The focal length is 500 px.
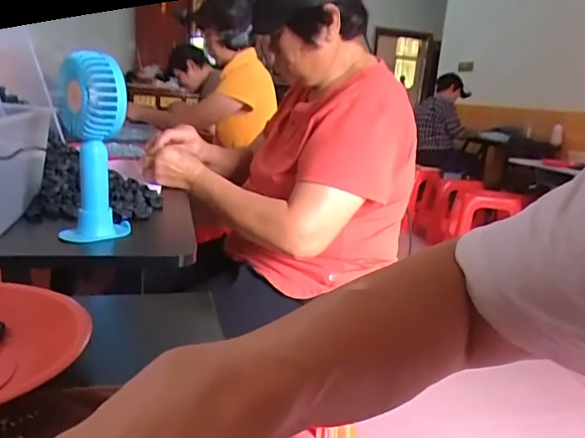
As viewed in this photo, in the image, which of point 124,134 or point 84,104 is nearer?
point 84,104

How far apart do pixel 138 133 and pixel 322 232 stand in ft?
3.066

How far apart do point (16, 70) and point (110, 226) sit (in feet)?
1.936

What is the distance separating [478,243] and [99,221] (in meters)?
0.468

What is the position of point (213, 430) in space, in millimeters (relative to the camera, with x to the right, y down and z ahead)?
(-26, 69, 163)

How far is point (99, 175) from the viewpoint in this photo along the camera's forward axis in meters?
0.610

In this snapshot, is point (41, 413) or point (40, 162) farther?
point (40, 162)

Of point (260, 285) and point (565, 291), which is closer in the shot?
point (565, 291)

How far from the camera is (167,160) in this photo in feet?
3.036

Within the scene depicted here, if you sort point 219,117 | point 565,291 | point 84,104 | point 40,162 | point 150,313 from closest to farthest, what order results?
point 565,291 < point 150,313 < point 84,104 < point 40,162 < point 219,117

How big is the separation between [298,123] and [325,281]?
30.3 centimetres

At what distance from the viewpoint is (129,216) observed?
0.716 metres

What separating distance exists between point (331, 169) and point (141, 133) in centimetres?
85.8

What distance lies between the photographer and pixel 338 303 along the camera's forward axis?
0.860ft

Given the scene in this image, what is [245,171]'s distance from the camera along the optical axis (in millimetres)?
1155

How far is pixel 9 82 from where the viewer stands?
3.359 feet

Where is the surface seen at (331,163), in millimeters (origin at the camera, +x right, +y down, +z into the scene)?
(71, -101, 908)

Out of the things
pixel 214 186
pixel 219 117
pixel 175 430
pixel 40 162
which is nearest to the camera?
pixel 175 430

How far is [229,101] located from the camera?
5.465 feet

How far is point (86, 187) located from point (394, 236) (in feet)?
1.942

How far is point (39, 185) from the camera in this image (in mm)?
739

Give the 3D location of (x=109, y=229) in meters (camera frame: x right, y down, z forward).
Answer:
(-0.230, 0.013, 0.626)

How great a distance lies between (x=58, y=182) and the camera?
77.9 centimetres
